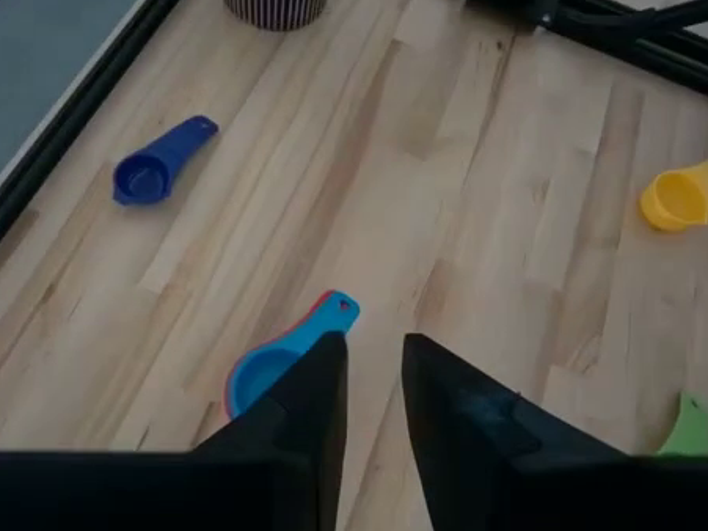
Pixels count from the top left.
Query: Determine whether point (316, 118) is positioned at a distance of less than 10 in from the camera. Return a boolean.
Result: False
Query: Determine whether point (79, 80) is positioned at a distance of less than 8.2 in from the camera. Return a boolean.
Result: False
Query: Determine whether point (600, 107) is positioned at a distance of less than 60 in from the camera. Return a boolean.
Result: True
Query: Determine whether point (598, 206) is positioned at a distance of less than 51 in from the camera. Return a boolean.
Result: True
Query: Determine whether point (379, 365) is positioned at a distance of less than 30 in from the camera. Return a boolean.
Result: True
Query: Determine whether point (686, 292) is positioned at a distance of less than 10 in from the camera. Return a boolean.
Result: False
